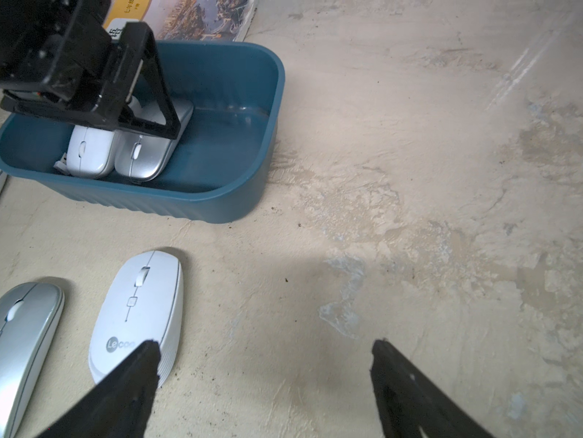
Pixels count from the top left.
### distance camera the surface at x=410, y=240
Report lengths in millimetres. Return JSON.
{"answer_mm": 219}

### Report the depth value at the surface at x=46, y=27. Report lengths in millimetres. Return JSON.
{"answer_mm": 124}

### At what distance from the camera does the surface at x=332, y=188 appear, in millimetres? Return JSON.
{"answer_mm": 241}

